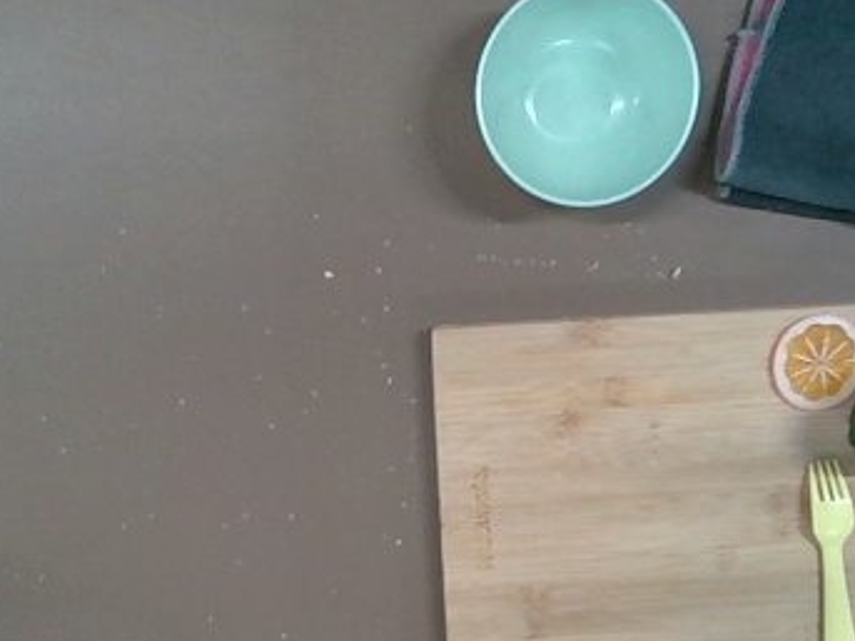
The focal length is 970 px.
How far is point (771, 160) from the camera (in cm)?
54.5
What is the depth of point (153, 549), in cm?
62.5
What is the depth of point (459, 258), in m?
0.582
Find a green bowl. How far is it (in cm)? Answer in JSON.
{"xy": [589, 63], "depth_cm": 54.4}
